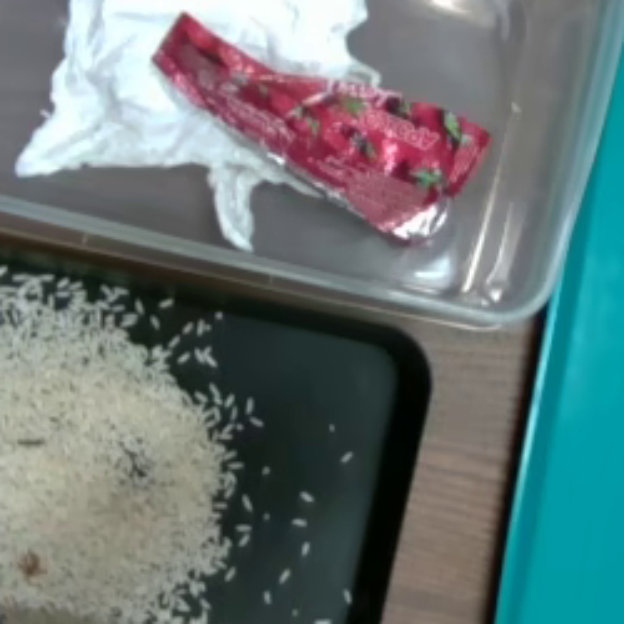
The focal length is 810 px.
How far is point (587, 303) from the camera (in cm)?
38.6
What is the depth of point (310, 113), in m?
0.334
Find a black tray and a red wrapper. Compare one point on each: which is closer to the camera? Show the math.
Black tray: pixel (333, 373), depth ≈ 37.5 cm
Red wrapper: pixel (390, 153), depth ≈ 33.9 cm
Compare the depths: 33.9 < 37.5
Closer to the camera: red wrapper
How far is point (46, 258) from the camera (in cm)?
35.7
